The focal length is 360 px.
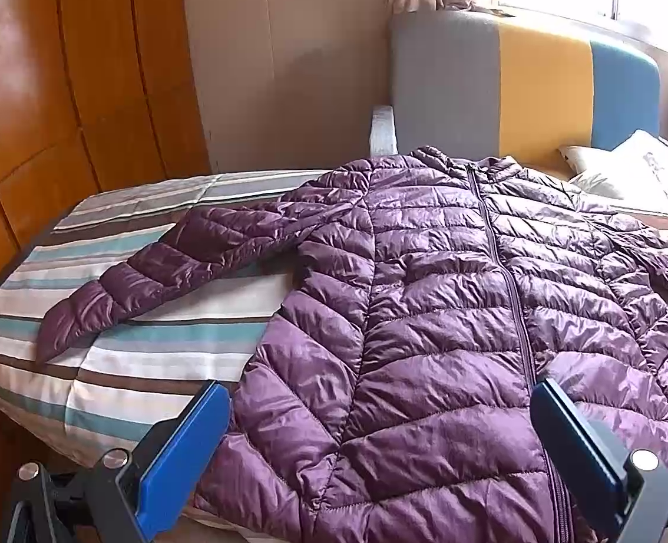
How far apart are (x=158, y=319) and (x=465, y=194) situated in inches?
17.09

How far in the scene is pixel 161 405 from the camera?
0.29 meters

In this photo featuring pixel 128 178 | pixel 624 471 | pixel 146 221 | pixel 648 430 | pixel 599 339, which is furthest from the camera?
pixel 128 178

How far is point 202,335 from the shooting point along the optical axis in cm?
35.8

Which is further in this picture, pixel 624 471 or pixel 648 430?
pixel 648 430

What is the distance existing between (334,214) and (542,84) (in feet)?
3.46

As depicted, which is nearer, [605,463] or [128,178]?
[605,463]

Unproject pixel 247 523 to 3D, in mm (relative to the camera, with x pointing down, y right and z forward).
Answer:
(162, -61, 191)

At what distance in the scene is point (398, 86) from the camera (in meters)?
1.10

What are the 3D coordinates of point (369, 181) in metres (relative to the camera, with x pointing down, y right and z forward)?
(-0.131, 0.051, 0.520)

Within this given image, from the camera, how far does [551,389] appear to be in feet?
0.29

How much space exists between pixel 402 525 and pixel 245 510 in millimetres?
100

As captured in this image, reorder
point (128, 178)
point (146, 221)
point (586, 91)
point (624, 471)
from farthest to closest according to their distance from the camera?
point (128, 178), point (586, 91), point (146, 221), point (624, 471)

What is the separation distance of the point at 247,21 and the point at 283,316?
60.92 inches

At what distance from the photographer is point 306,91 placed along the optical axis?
1.47 m

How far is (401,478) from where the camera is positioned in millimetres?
193

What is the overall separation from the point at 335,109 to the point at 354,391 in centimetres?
146.0

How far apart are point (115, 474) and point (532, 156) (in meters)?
1.36

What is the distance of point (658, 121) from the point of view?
3.012ft

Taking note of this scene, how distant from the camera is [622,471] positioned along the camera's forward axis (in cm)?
5.2

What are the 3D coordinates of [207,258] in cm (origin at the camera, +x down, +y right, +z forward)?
(-1.6, -15.5, 42.5)

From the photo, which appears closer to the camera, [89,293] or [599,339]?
[599,339]

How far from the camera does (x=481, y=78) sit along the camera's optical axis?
1.02m
